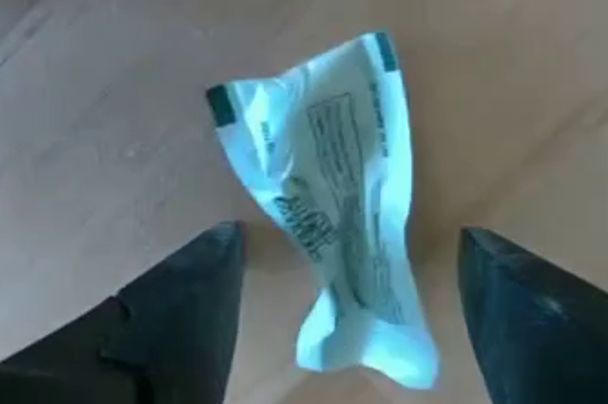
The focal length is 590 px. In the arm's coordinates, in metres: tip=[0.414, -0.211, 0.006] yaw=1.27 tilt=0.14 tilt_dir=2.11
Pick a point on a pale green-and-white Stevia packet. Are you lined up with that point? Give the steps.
Pale green-and-white Stevia packet: at (337, 168)
Going straight down, the gripper lands at: (359, 257)
Offset right in the image ≈ -0.005 m
Offset up in the image ≈ 0.019 m
Image right, in the arm's axes = (cos(yaw), sin(yaw)) = (cos(1.27), sin(1.27)) = (0.296, 0.955)
Image up, in the arm's axes = (-sin(yaw), cos(yaw)) = (-0.955, 0.296)
Move = offset right · image right + offset up · image up = -0.005 · (0.296, 0.955) + 0.019 · (-0.955, 0.296) = (-0.020, 0.001) m
Target = tip + move = (0.414, -0.211) + (-0.020, 0.001) = (0.394, -0.210) m
Length of the move = √((-0.020)² + 0.001²) = 0.02002 m
Lined up (within 0.02 m)? 0.02002 ≥ 0.02, so no
